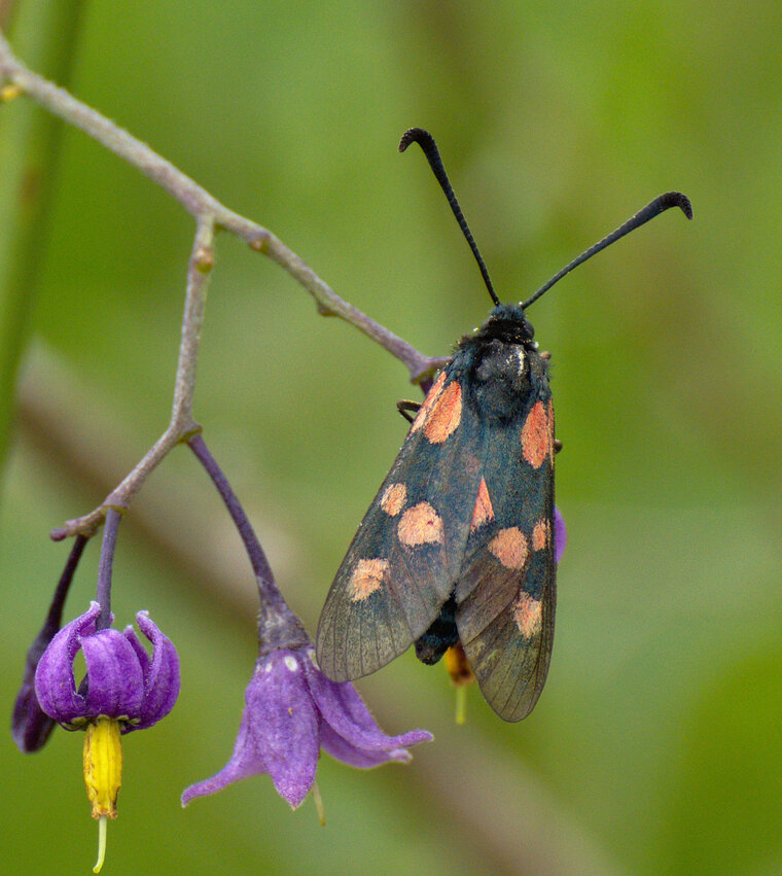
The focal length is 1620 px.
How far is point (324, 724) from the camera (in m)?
0.077
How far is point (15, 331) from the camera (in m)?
0.077
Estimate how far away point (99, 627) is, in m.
0.074
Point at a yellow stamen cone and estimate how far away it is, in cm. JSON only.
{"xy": [103, 773], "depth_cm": 7.3}
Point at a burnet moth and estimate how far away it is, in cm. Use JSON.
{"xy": [465, 511], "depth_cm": 7.9}
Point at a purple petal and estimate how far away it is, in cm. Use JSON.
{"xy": [284, 724], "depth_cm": 7.6}
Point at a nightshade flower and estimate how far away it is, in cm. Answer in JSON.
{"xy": [107, 695], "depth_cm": 7.2}
